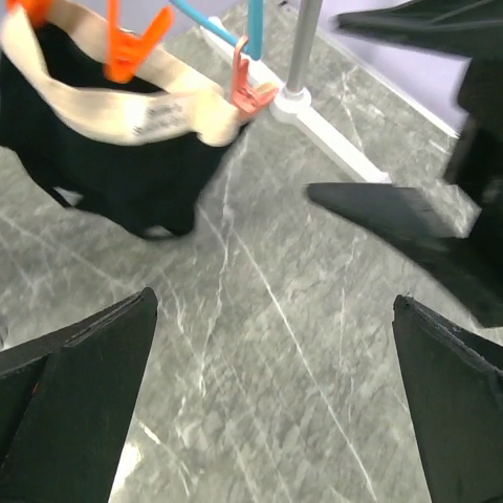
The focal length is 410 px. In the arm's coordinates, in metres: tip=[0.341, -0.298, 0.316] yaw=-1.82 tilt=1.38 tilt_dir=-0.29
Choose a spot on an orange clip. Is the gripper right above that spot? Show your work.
Orange clip: pixel (128, 49)
Spot straight below the gripper: (220, 411)
Gap right in the picture ≈ -0.087 m
Gap up in the picture ≈ 0.160 m
Picture right, in the arm's axes = (cos(yaw), sin(yaw)) = (cos(-1.82), sin(-1.82)) = (-0.247, -0.969)
Picture up, in the arm's axes = (-sin(yaw), cos(yaw)) = (0.969, -0.247)
Move = gap right * picture right + gap up * picture up = -0.087 * (-0.247, -0.969) + 0.160 * (0.969, -0.247) = (0.177, 0.045) m
Goal = tip + move = (0.341, -0.298) + (0.177, 0.045) = (0.518, -0.253) m
Distance to move = sqrt(0.177^2 + 0.045^2) = 0.183 m
Lined up (within 0.02 m)? 0.183 >= 0.02, so no
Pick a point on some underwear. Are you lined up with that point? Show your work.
Underwear: pixel (130, 152)
Spot straight below the gripper: (220, 411)
Gap right in the picture ≈ -0.093 m
Gap up in the picture ≈ 0.151 m
Picture right, in the arm's axes = (cos(yaw), sin(yaw)) = (cos(-1.82), sin(-1.82)) = (-0.247, -0.969)
Picture up, in the arm's axes = (-sin(yaw), cos(yaw)) = (0.969, -0.247)
Move = gap right * picture right + gap up * picture up = -0.093 * (-0.247, -0.969) + 0.151 * (0.969, -0.247) = (0.169, 0.053) m
Goal = tip + move = (0.341, -0.298) + (0.169, 0.053) = (0.510, -0.245) m
Distance to move = sqrt(0.169^2 + 0.053^2) = 0.177 m
Lined up (within 0.02 m)? 0.177 >= 0.02, so no
